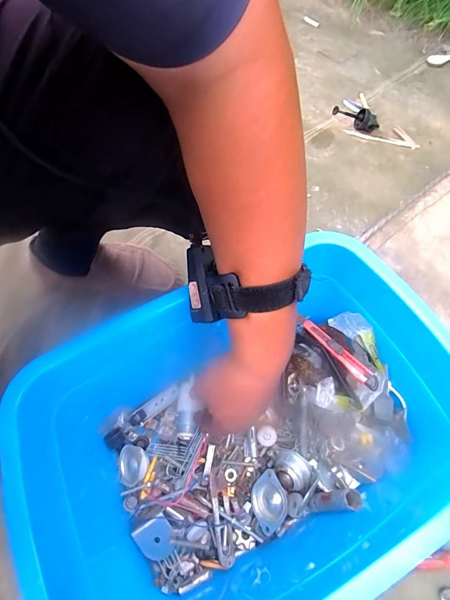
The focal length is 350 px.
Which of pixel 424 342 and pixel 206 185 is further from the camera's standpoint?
pixel 424 342

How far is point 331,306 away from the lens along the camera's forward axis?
1.428 ft

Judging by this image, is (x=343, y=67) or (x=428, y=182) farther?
(x=343, y=67)

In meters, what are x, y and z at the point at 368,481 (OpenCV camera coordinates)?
(0.163, 0.207, 0.392)

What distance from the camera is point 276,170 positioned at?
8.28 inches

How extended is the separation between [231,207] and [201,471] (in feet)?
1.16

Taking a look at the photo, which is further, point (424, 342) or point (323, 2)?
point (323, 2)

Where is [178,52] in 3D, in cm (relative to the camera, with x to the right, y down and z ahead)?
(-2.4, -12.6, 17.6)

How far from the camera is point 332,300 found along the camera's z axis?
1.407 ft

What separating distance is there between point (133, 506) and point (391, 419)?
32.2 centimetres

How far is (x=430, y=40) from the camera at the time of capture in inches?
35.32

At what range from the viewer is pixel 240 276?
0.25 metres

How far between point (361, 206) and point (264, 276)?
0.49m

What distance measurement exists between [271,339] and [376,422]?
0.23 metres

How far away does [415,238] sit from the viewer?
62.8cm

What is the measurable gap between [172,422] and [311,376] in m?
0.20

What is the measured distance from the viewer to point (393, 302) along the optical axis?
0.35m

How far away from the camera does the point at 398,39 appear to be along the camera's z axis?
0.94 m

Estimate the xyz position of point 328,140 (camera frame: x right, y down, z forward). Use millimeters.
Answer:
(226, -347, 751)

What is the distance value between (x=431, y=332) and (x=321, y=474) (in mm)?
214

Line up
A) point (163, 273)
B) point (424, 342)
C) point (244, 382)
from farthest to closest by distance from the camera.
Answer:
1. point (163, 273)
2. point (424, 342)
3. point (244, 382)

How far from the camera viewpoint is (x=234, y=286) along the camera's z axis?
0.836ft

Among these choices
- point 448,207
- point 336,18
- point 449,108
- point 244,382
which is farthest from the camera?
point 336,18
